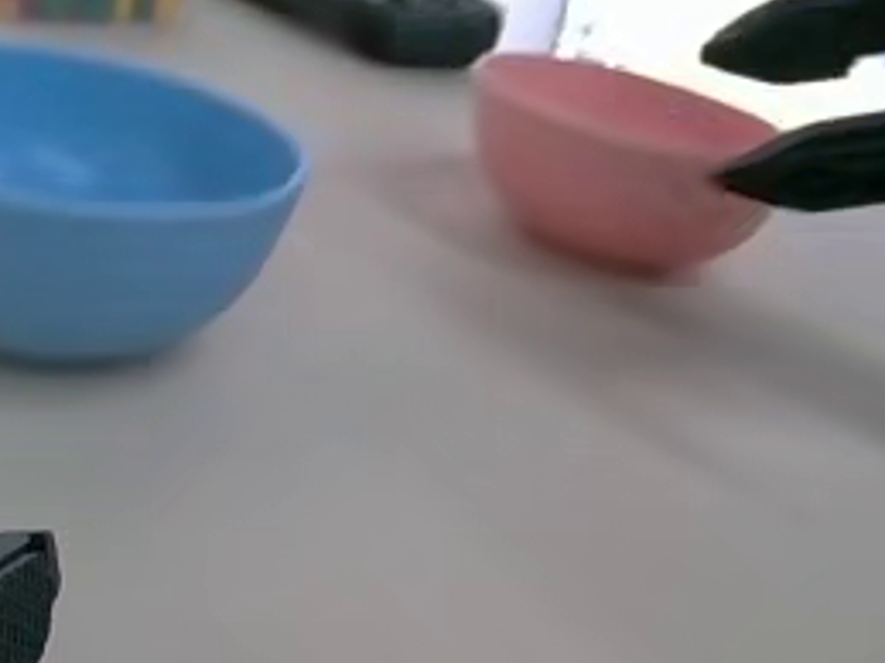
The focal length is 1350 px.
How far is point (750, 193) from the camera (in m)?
0.444
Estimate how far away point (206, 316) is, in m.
0.352
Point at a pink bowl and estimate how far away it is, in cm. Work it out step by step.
Location: (606, 158)
Opposite edges: (476, 130), (768, 213)
Size in pixels = sqrt((768 - 476)^2 + (213 - 130)^2) = 304 px
Physical size: about 11.1 cm
Distance from the camera = focal length * physical size / size in pixels = 1350 * 11.1 / 304 = 49.3 cm
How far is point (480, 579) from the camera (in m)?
0.299
